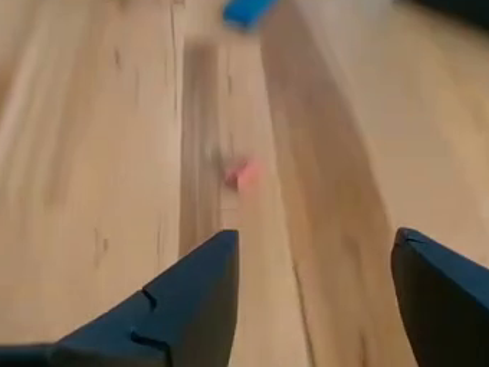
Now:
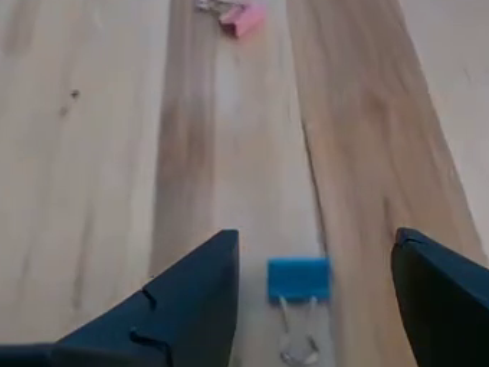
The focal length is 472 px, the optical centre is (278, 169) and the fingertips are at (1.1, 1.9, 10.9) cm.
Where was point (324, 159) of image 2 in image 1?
[312, 296]
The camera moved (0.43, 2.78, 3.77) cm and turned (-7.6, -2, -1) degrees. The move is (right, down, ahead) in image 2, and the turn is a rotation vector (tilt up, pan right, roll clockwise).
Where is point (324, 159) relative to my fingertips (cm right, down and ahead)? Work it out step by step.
Same point in image 1: (312, 296)
Lens distortion: small
Corrected for the turn = (312, 296) rotated by (7.6, 2, 1) degrees = (326, 232)
Shift in y = 232 - 159 = 73 px
Pixels from centre = 232 - 169 = 63 px
Depth = (focal length * move down - pixels from centre * move ahead) / shift = (472 * 2.78 - 63 * 3.77) / 73 = (1312.16 - 237.51) / 73 = 1074.65 / 73 = 14.7 cm
Right of the camera = (x - centre x) * depth / focal length = (324 - 278) * 14.7 / 472 = 1.4 cm
Down from the camera = (y - centre y) * depth / focal length = (159 - 169) * 14.7 / 472 = -0.3 cm
From the fingertips = (right, down, depth) - fingertips = (1.4, -0.3, 14.7) - (1.1, 1.9, 10.9) = (0.3, -2.2, 3.8) cm
Between the fingers? no
